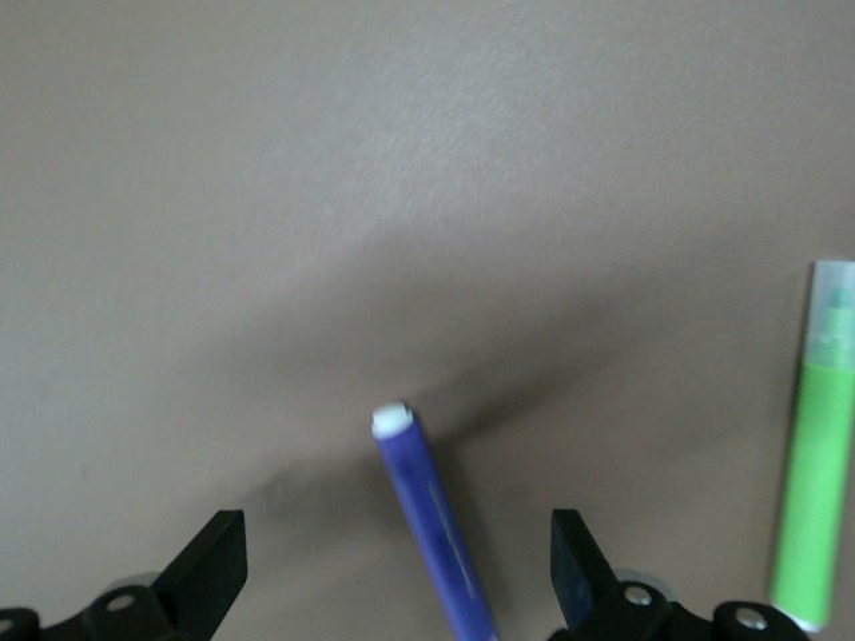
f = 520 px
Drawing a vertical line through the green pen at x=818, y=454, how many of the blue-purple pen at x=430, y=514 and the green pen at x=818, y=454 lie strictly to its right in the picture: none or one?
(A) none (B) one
A
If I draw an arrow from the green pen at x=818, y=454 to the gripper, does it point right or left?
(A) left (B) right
A
